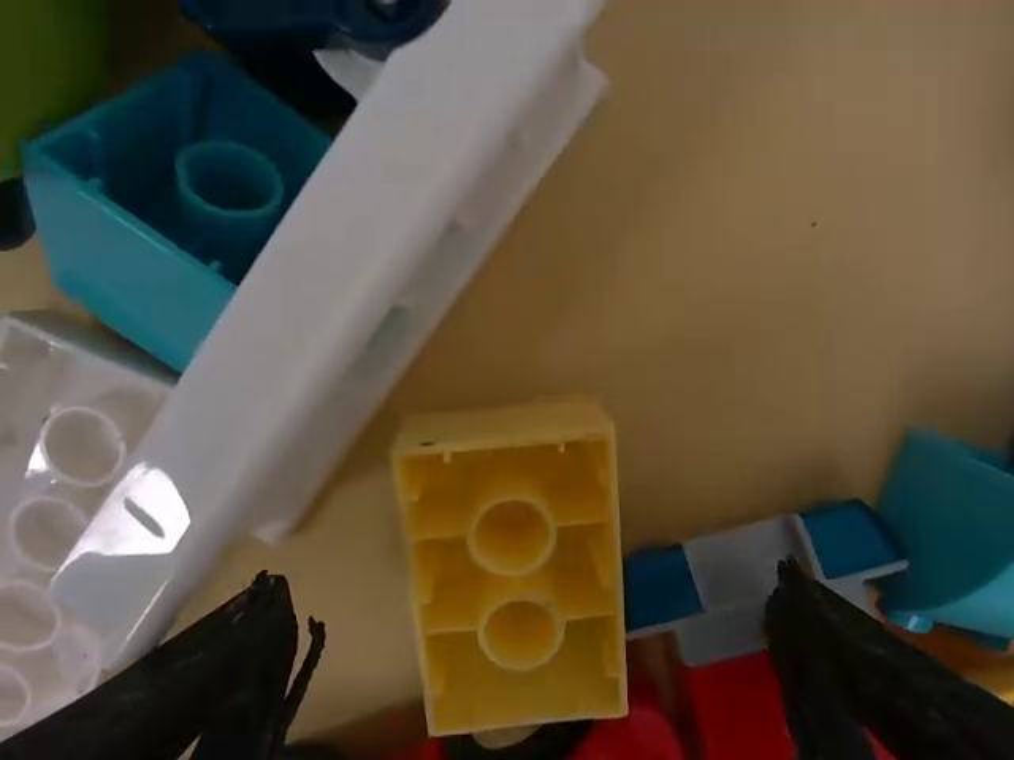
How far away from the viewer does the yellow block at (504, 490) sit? 9.3 cm or so.
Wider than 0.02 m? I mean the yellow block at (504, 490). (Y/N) Y
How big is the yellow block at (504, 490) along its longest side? Roughly 5.0 cm at its longest.
